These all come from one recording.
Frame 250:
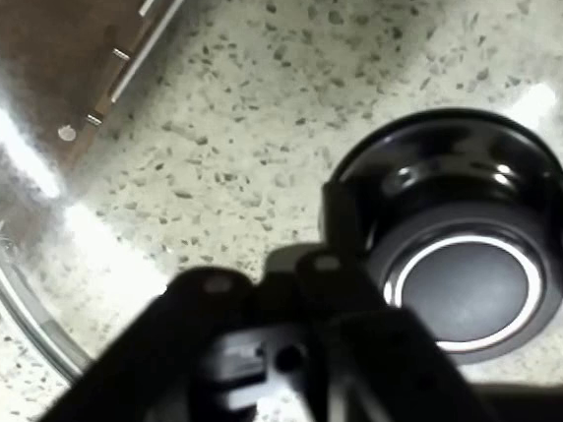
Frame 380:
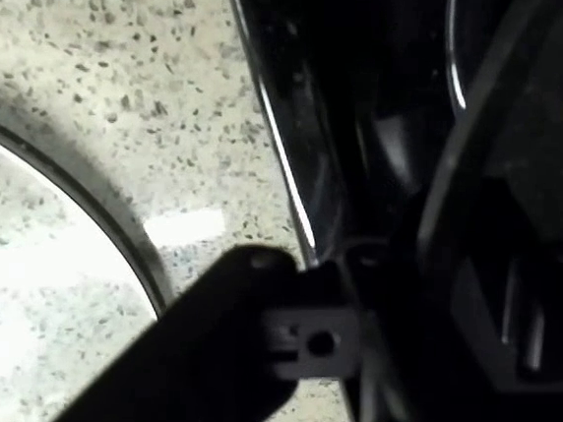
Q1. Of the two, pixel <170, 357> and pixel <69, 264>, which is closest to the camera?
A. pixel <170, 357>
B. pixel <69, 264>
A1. A

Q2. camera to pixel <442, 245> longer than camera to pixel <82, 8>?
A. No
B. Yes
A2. A

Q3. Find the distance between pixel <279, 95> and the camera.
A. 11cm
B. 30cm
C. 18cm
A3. C

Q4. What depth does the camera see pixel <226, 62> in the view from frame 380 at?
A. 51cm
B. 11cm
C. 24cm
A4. C

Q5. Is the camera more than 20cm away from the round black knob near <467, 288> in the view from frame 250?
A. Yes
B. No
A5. B

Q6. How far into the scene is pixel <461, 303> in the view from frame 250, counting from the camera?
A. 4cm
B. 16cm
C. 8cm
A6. B

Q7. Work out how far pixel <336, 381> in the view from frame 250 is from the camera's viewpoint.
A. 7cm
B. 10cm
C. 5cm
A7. B

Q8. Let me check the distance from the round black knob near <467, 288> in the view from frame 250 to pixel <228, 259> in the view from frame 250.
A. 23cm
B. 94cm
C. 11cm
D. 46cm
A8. C

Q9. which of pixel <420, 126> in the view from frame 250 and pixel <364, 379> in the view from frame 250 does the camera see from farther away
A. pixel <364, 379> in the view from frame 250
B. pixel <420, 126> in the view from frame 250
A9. B

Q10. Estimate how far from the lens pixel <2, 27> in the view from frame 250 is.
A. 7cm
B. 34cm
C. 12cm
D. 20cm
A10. D

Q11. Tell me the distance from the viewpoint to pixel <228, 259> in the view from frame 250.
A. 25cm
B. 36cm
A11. A

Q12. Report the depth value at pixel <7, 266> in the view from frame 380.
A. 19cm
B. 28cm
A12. B

